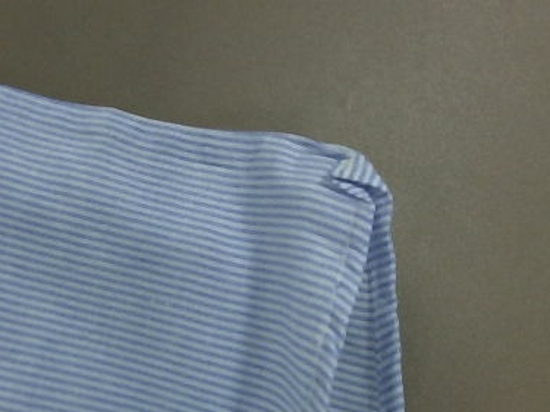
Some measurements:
- The surface at (355,405) and the surface at (530,115): which is further from the camera? Tell me briefly.
- I think the surface at (530,115).
- The surface at (132,289) and the surface at (522,238): which is further from the camera? Tell me briefly.
- I think the surface at (522,238).
- The surface at (405,179) and the surface at (342,387): which is further from the camera? Tell me briefly.
- I think the surface at (405,179).
- How far off is the surface at (273,52) from whoever took this picture in centimetres? Tell me briefly.
- About 24.0cm.
- So how far is the surface at (405,179) from the surface at (355,405) in centimetres? Tell me briefly.
- It comes to 8.1cm.
- how far between the surface at (273,52) and the surface at (522,238)
Measure in centimetres. Tell me briefly.
- Best guess: 10.8cm.
